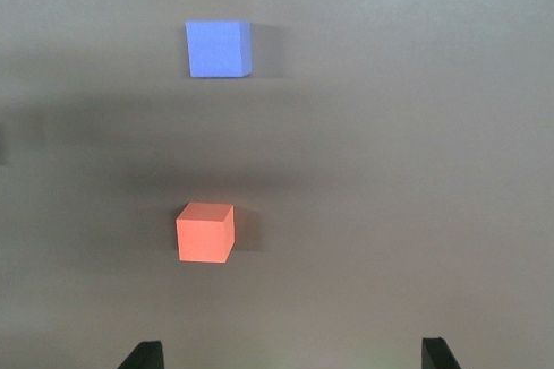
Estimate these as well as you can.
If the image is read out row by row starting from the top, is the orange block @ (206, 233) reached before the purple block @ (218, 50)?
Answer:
no
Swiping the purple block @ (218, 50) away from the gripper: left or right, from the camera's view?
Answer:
left
